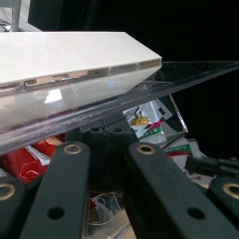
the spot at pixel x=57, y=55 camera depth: 18 cm
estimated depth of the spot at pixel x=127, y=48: 25 cm
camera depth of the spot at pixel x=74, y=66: 18 cm
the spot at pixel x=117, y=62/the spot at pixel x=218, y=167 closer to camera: the spot at pixel x=117, y=62
